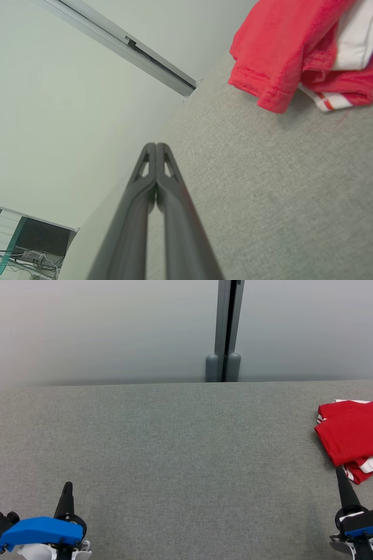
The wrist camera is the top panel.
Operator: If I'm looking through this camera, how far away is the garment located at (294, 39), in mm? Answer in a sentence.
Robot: The distance between the lens and the garment located at (294, 39) is 162 mm.
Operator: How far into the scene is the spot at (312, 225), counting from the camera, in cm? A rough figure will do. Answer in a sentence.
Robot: From the viewpoint of this photo, the spot at (312, 225) is 15 cm away.
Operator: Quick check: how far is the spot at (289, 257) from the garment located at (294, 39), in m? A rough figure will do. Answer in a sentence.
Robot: The spot at (289, 257) and the garment located at (294, 39) sit about 0.15 m from each other.
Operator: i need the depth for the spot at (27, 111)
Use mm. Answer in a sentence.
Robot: The z-distance from the camera to the spot at (27, 111) is 689 mm.
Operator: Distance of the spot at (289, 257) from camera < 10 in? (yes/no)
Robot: yes
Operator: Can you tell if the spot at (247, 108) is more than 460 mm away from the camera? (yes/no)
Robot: no
